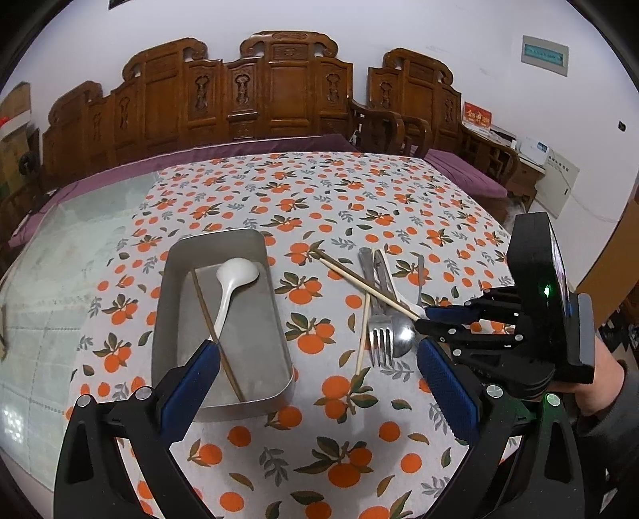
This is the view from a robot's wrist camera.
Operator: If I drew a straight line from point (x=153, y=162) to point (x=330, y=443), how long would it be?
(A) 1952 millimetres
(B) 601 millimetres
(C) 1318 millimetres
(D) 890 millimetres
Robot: C
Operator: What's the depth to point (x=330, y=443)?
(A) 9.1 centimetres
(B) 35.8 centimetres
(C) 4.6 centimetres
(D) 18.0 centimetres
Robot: D
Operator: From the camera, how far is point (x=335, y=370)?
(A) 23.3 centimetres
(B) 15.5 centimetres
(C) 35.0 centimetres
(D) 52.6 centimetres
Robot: A
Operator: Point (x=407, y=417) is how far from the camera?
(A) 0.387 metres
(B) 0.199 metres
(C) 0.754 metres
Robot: B
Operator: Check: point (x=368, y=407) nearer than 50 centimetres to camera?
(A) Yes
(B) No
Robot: A
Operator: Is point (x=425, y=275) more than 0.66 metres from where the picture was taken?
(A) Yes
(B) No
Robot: B
